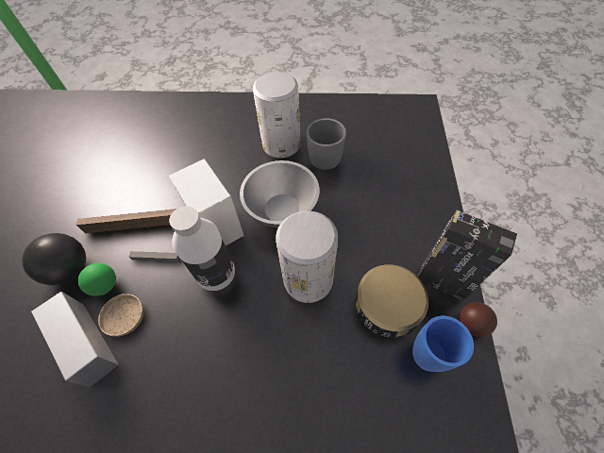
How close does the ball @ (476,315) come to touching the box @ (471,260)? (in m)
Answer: about 0.010 metres
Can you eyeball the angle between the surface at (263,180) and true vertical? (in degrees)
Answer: about 30°
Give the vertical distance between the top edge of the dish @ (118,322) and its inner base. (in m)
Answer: about 0.007 metres
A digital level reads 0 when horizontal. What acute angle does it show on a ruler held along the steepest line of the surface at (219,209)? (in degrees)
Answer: about 89°
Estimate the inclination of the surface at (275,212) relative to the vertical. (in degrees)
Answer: about 90°
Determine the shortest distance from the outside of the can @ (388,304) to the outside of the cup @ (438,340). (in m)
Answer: about 0.007 metres
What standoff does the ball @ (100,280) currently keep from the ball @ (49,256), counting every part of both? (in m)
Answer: about 0.008 metres
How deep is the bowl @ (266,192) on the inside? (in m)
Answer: about 0.044 metres
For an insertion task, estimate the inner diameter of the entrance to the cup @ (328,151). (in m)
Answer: about 0.055 metres
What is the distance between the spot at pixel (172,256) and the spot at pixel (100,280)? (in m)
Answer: about 0.091 metres
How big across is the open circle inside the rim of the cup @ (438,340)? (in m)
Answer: about 0.044 metres
